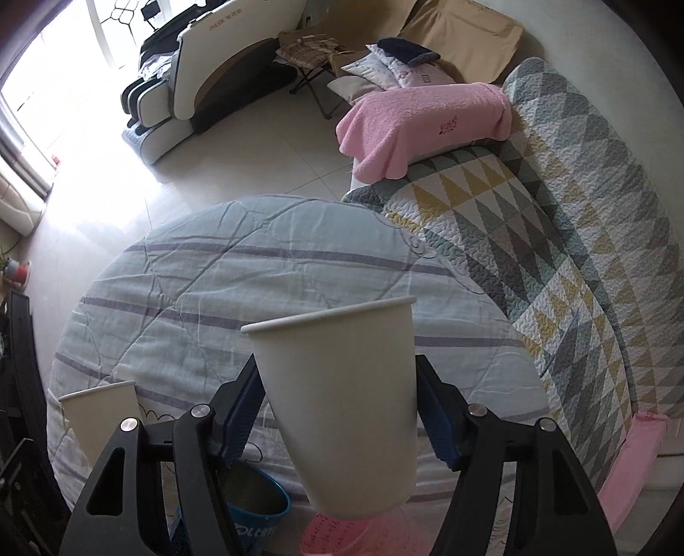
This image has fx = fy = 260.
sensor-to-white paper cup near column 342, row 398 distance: 8 cm
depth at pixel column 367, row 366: 8 cm
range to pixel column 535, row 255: 64 cm
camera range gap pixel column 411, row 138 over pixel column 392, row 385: 45 cm
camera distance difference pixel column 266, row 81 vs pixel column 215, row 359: 103 cm
